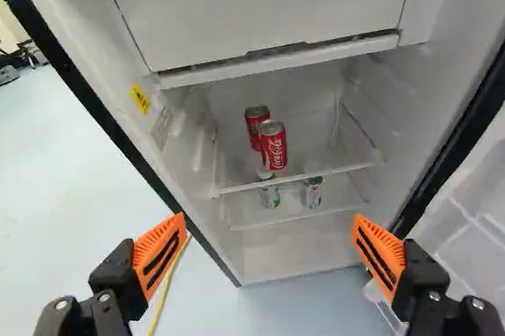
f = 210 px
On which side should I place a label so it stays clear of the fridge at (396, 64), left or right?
Left.
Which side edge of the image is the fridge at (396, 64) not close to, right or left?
Left.
